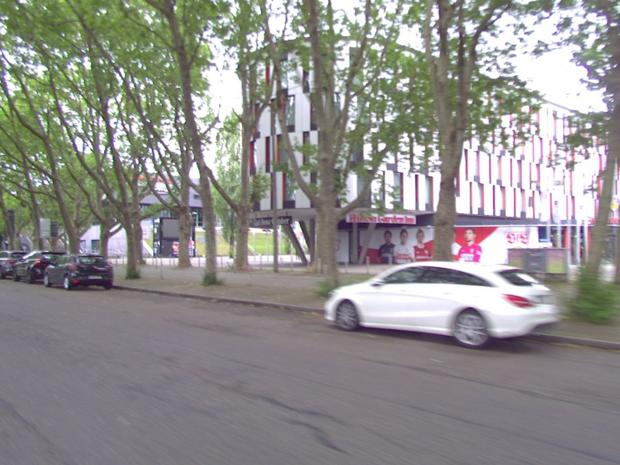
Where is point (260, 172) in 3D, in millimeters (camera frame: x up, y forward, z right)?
(4908, 40322, -4169)

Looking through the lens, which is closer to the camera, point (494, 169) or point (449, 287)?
point (449, 287)

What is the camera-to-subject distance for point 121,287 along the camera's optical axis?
2289 cm

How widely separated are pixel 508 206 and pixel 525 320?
44099mm

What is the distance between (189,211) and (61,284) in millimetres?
15511

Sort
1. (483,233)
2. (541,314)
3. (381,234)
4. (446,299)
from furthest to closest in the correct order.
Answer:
(381,234) → (483,233) → (446,299) → (541,314)

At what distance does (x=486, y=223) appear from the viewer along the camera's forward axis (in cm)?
3967

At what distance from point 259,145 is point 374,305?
33207 mm

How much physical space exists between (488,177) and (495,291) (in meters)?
41.9

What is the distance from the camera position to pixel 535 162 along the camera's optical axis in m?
50.3

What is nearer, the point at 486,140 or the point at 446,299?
the point at 446,299

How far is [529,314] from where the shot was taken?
6875mm

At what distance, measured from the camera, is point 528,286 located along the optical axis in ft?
23.1

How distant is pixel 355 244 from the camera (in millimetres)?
44072

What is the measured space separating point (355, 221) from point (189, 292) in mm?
21049

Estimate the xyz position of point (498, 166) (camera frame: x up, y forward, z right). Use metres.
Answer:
(6.63, 47.18, 19.54)

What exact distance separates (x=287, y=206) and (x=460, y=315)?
31.4m

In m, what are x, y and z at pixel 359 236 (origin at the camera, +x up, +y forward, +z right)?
(-0.37, 46.37, 4.95)

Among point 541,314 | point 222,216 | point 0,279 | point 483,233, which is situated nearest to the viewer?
point 541,314

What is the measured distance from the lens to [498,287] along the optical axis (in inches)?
286

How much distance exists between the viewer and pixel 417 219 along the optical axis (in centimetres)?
4226

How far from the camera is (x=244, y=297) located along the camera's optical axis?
16327mm

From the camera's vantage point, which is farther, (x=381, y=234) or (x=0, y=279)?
(x=381, y=234)
